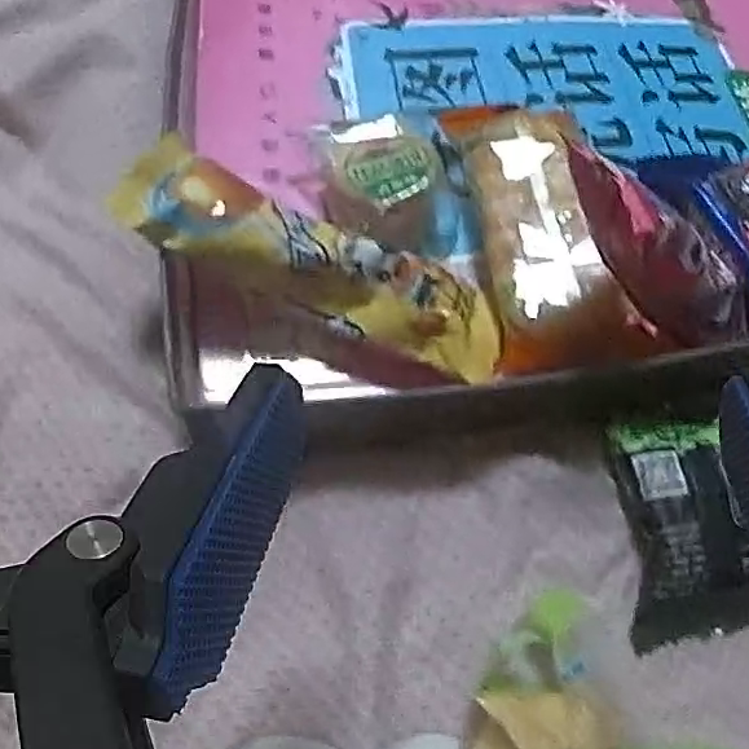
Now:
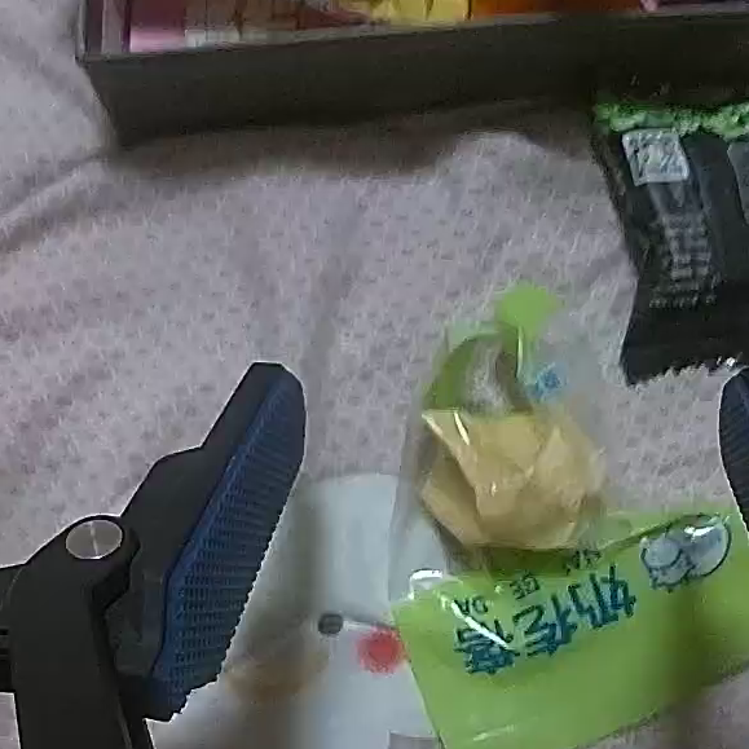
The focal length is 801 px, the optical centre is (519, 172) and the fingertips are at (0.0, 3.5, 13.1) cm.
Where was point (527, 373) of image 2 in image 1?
[559, 664]
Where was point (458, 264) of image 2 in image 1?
[498, 567]
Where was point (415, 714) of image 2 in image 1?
out of view
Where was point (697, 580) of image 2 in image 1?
out of view
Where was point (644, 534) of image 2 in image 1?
out of view
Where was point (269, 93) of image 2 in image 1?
[333, 424]
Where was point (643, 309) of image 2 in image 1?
[648, 596]
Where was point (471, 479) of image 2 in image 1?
[517, 743]
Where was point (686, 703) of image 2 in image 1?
out of view
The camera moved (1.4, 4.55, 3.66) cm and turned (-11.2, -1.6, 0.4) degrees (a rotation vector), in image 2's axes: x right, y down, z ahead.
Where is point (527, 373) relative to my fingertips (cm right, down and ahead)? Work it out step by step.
In image 1: (559, 664)
Lens distortion: too large to triangulate
Depth ≈ 14.7 cm
Right of the camera = (x - centre x) * depth / focal length = (527 - 519) * 14.7 / 801 = 0.1 cm
Down from the camera = (y - centre y) * depth / focal length = (373 - 172) * 14.7 / 801 = 3.7 cm
From the fingertips = (right, down, depth) - fingertips = (0.1, 3.7, 14.7) - (0.0, 3.5, 13.1) = (0.1, 0.2, 1.6) cm
Is that point where the fingertips would close? no
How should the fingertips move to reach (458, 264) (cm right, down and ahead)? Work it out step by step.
In image 1: (498, 567)
Lens distortion: too large to triangulate
Depth ≈ 17.7 cm
Right of the camera = (x - centre x) * depth / focal length = (458 - 519) * 17.7 / 801 = -1.3 cm
Down from the camera = (y - centre y) * depth / focal length = (264 - 172) * 17.7 / 801 = 2.0 cm
From the fingertips = (right, down, depth) - fingertips = (-1.3, 2.0, 17.7) - (0.0, 3.5, 13.1) = (-1.3, -1.5, 4.6) cm
Is that point where the fingertips would close? no
